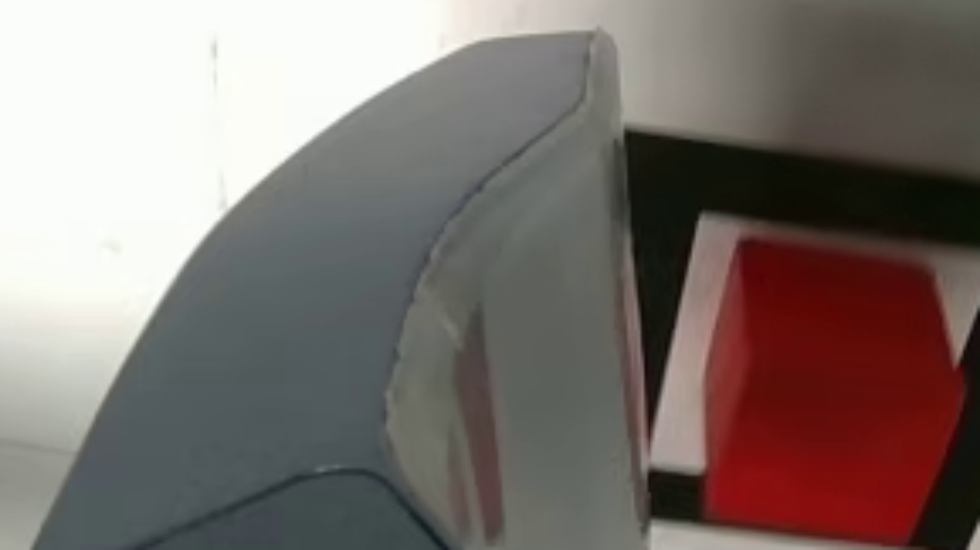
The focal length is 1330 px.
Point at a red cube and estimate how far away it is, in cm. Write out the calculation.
Pixel: (832, 368)
Endpoints: (814, 536), (852, 253)
Size in pixels = √((852 - 814)² + (536 - 253)²) = 286 px
True size ≈ 5.6 cm
Distance from the camera = focal length × true size / size in pixels = 1330 × 5.6 / 286 = 26.0 cm
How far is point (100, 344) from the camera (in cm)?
29.3
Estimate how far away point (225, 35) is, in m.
0.250
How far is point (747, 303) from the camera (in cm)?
25.1
